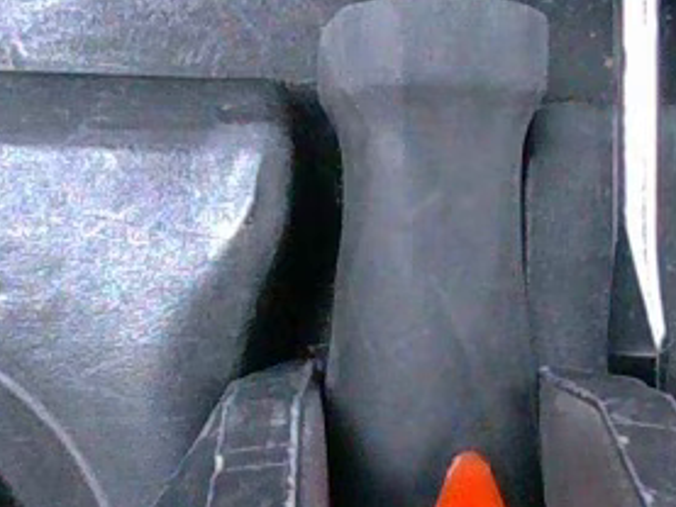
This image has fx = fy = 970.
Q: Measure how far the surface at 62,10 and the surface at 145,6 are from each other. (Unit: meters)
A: 0.009 meters.
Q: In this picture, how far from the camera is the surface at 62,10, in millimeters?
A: 109 millimeters.
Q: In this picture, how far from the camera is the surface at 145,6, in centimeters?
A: 11.0 centimeters.
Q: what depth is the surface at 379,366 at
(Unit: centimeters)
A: 8.7 centimeters.
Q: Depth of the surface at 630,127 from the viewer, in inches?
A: 4.2 inches.
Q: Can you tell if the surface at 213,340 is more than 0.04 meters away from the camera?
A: Yes.
